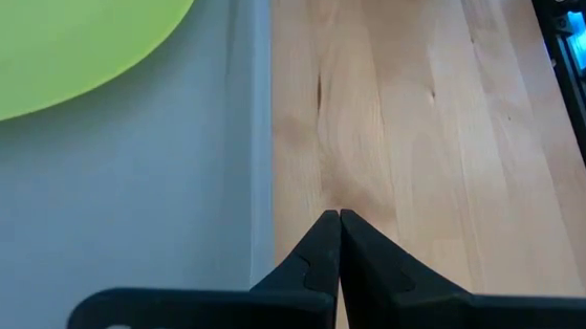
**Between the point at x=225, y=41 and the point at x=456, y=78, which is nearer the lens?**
point at x=225, y=41

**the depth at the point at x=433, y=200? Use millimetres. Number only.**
214

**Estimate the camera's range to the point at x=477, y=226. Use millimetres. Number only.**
218

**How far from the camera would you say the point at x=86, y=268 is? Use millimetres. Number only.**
145

